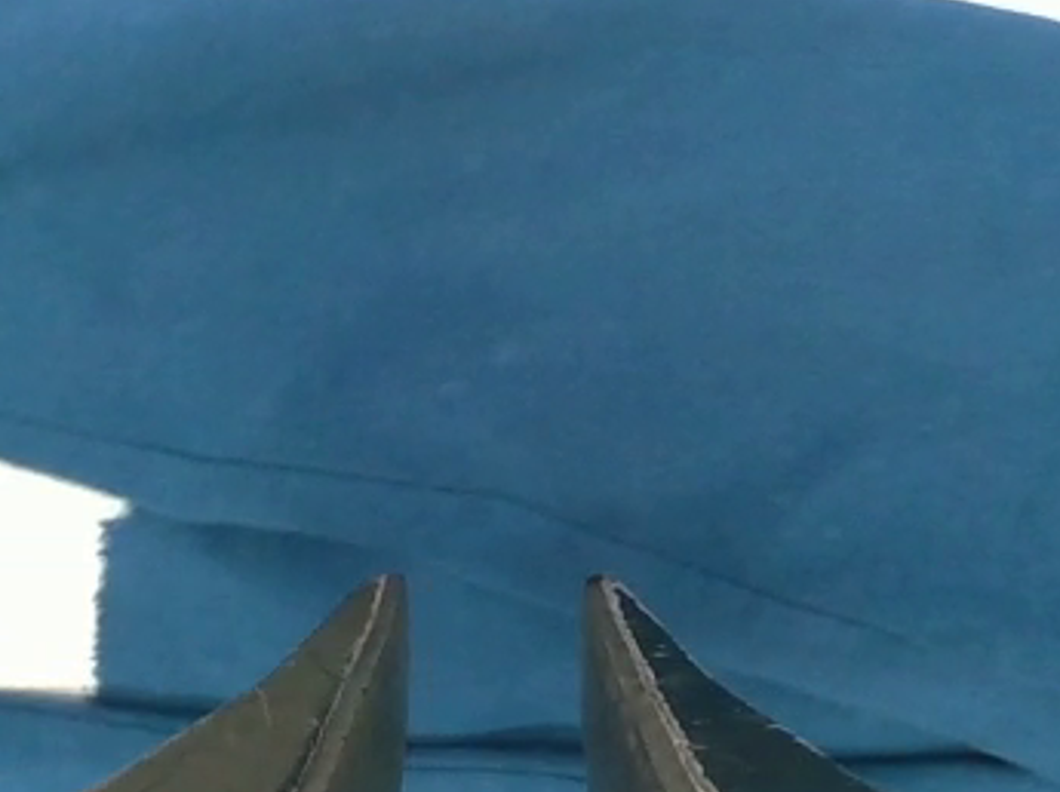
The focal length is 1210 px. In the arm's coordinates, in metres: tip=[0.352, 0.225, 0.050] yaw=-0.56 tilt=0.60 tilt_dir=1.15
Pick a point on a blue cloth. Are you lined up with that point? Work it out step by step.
Blue cloth: at (984, 366)
Spot straight below the gripper: (509, 535)
Gap right in the picture: about 0.065 m
Gap up in the picture: about 0.026 m
Picture right, in the arm's axes = (cos(yaw), sin(yaw)) = (cos(-0.56), sin(-0.56)) = (0.847, -0.531)
Picture up, in the arm's axes = (-sin(yaw), cos(yaw)) = (0.531, 0.847)
Move = gap right * picture right + gap up * picture up = 0.065 * (0.847, -0.531) + 0.026 * (0.531, 0.847) = (0.069, -0.012) m
Goal = tip + move = (0.352, 0.225) + (0.069, -0.012) = (0.421, 0.213) m
Length of the move = sqrt(0.069^2 + (-0.012)^2) = 0.070 m
Lined up (within 0.02 m)? 0.070 >= 0.02, so no
